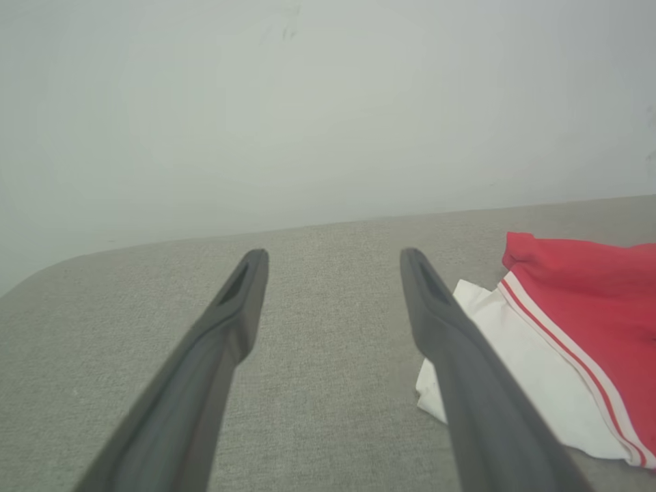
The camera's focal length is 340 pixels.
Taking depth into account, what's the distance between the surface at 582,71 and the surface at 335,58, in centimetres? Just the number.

45.5

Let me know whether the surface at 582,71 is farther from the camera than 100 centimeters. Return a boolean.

False

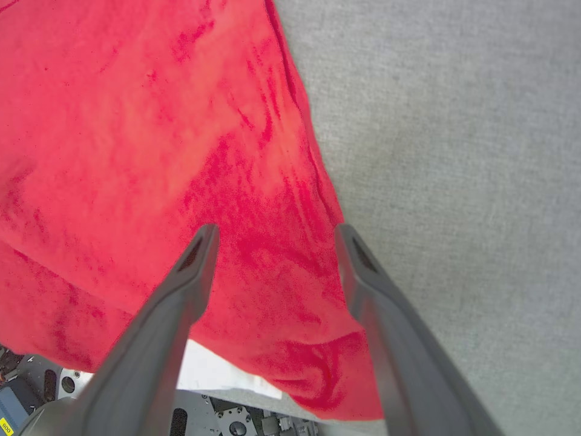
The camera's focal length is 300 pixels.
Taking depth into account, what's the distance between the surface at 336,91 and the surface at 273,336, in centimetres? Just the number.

14.3

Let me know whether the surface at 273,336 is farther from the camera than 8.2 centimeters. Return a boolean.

True

